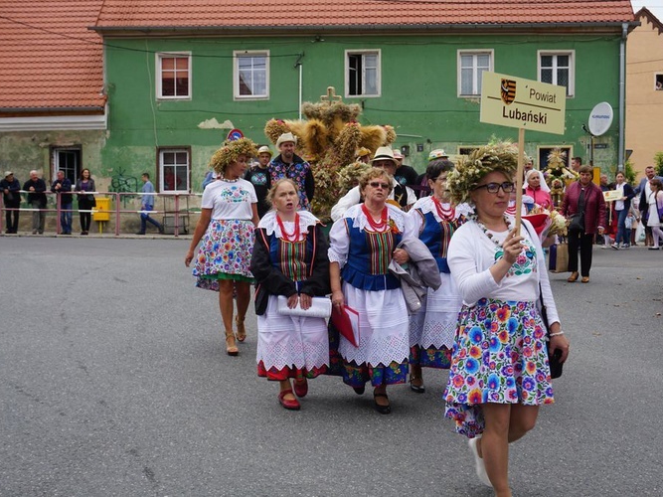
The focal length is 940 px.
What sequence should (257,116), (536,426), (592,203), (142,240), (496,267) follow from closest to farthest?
1. (496,267)
2. (536,426)
3. (592,203)
4. (142,240)
5. (257,116)

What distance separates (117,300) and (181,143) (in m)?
19.9

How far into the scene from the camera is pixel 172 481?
4994 millimetres

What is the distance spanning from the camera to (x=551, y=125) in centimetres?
470

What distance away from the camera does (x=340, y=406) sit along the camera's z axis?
6.87 m

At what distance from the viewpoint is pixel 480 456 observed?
4757 millimetres

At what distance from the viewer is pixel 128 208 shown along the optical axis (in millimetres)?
29369

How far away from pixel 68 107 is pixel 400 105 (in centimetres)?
1081

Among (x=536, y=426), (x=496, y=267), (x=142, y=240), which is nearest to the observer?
(x=496, y=267)

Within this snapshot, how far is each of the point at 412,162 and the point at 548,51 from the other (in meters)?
5.73

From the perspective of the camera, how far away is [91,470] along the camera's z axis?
515 centimetres

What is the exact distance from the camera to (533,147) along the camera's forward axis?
30.9 metres

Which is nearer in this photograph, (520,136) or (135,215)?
(520,136)

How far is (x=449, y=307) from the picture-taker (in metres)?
7.07

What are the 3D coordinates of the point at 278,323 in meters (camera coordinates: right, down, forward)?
(-0.38, 0.54, 6.76)

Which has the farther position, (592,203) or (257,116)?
(257,116)

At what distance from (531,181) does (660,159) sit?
1721 inches

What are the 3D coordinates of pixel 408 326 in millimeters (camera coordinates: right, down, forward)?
(546, 557, 6682)

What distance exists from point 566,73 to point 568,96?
79cm

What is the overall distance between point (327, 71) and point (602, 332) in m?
21.9

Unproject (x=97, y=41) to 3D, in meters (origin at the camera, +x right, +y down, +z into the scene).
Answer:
(-8.37, -7.43, 33.69)

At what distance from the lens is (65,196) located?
1064 inches
